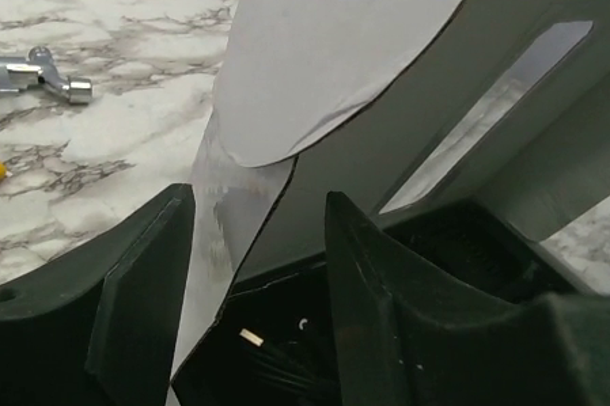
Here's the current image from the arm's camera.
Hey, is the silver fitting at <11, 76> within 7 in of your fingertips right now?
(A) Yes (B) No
(B)
